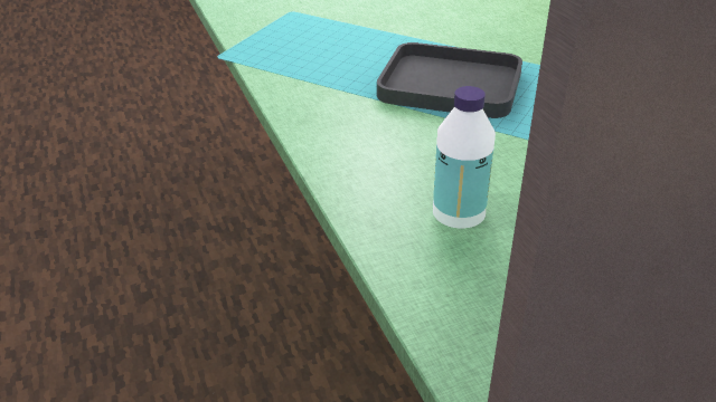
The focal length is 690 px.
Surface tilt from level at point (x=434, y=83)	0°
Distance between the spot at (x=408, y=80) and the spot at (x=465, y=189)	344 mm
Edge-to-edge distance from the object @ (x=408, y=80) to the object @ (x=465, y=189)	184 mm
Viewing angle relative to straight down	53°
